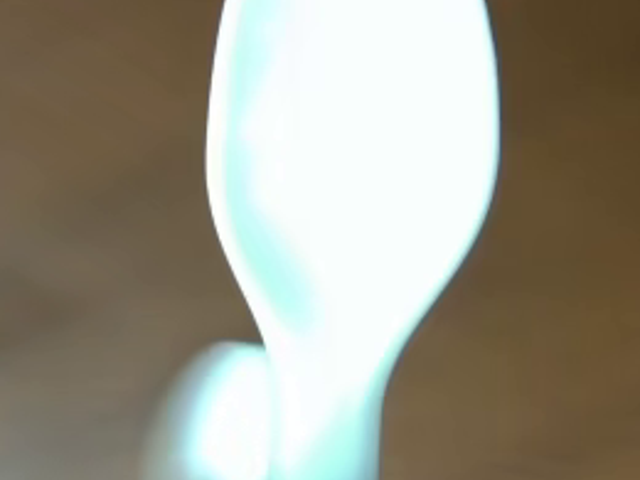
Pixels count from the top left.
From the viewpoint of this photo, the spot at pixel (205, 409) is 26.8 cm away.
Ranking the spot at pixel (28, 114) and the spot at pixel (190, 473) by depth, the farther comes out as the spot at pixel (28, 114).
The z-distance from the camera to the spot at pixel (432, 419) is 24.1 cm.
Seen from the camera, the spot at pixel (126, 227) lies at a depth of 30.3 cm.
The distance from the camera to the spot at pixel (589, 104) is 25.4 cm.
